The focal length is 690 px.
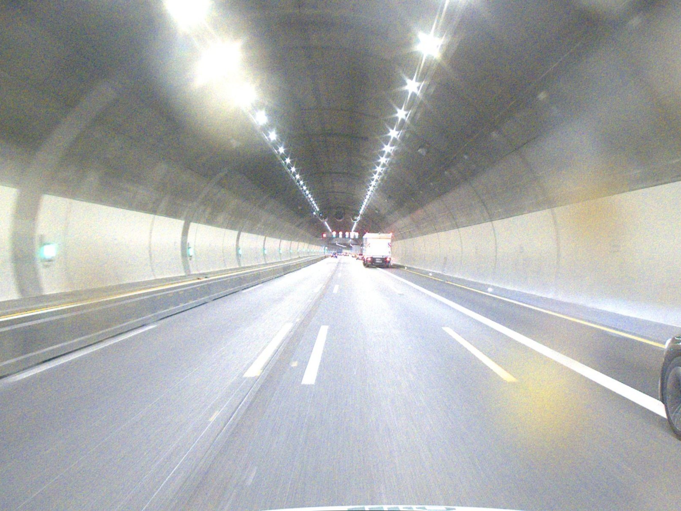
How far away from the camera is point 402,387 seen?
25.6 ft

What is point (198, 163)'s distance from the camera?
34572 mm

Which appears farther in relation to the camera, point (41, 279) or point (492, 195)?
point (492, 195)

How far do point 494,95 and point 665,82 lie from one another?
8490 mm

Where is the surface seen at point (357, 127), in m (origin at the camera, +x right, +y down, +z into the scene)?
(0.96, -6.67, 37.67)

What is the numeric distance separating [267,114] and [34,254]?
14345 mm

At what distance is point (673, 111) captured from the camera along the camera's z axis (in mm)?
13400

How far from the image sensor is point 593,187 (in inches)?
759

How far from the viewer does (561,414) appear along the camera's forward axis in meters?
6.53

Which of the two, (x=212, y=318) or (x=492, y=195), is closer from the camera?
(x=212, y=318)

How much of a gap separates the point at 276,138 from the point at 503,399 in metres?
32.5

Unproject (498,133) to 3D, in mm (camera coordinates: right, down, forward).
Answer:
(5549, -4108, 23999)

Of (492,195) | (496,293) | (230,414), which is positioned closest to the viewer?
(230,414)

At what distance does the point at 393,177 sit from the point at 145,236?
78.2ft

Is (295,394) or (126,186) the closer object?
(295,394)

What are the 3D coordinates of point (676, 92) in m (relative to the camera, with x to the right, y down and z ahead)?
(6.41, -2.97, 12.89)

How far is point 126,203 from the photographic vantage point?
2892 cm

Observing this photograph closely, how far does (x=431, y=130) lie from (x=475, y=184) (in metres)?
3.81

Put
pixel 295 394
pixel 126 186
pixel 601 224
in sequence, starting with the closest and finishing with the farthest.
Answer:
pixel 295 394
pixel 601 224
pixel 126 186

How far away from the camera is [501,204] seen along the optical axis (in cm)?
3038

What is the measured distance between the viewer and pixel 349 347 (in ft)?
36.0

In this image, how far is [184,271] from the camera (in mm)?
39545

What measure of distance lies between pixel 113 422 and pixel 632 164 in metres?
14.0
